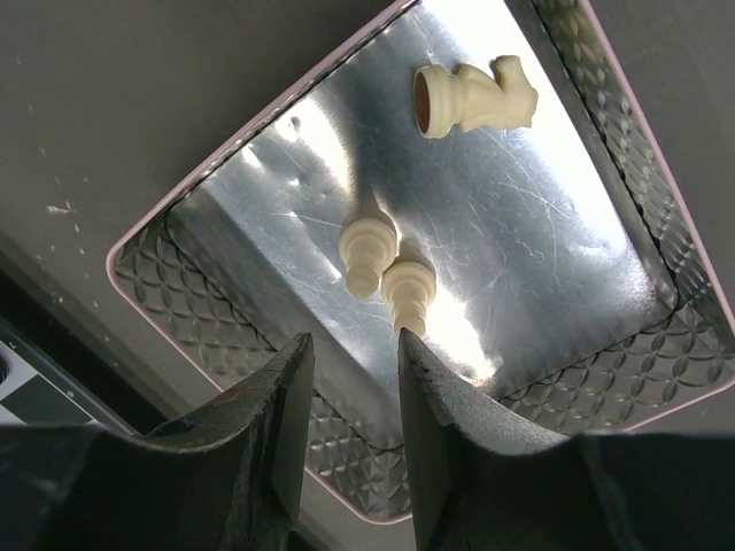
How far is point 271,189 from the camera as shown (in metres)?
0.187

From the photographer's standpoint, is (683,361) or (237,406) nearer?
(237,406)

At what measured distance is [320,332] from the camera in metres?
0.218

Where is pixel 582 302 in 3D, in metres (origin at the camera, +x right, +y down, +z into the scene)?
(0.096, 0.010, 0.200)

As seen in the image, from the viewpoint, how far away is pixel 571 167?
0.174 m

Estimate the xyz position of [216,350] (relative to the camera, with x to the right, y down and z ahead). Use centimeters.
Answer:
(-6.3, 3.0, 18.8)

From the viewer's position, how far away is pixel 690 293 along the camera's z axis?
18.1 cm

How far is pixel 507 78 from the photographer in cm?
15.3

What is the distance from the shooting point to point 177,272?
0.194 m

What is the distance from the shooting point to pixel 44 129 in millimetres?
185

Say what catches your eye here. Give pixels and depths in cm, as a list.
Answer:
- pinkish tray (597, 185): 17.7 cm
- knight (473, 100): 15.0 cm

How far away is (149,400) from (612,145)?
0.253 meters

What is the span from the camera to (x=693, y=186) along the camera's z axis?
0.178 metres

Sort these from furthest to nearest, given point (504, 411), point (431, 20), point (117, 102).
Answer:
point (117, 102)
point (431, 20)
point (504, 411)

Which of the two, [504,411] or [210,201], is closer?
[504,411]

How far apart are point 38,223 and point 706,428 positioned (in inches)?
13.62

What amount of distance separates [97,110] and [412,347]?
0.160 metres

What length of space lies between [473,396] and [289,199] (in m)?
0.124
